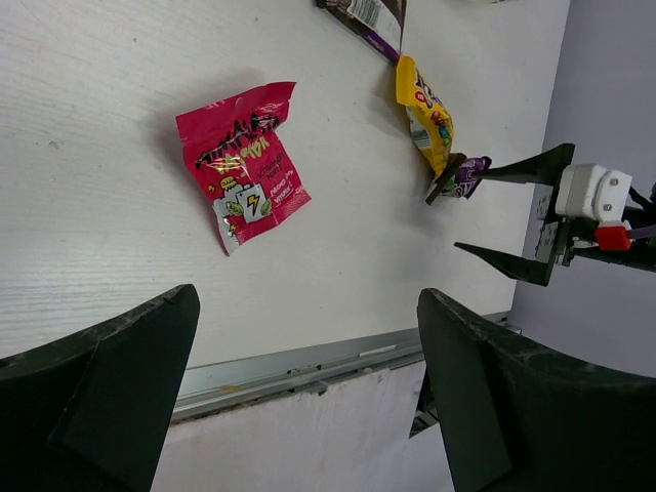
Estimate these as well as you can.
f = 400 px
(1) Checking: how far is the pink-red packet from my camera right now (centimeters)? Number only.
Solution: 26.3
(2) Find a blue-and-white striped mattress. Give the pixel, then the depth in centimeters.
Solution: no blue-and-white striped mattress in view
